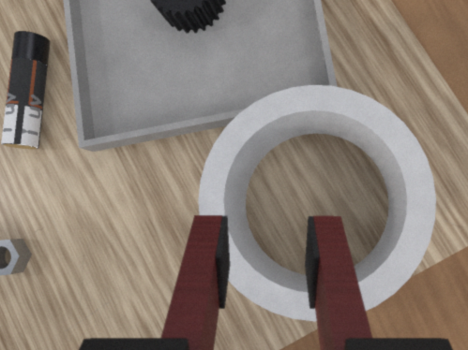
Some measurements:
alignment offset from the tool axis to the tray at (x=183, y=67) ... 2 in left / 0 in up
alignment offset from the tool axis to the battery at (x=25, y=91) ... 5 in left / 0 in up
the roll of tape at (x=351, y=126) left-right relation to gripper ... right
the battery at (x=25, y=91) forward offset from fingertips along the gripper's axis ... 5 in
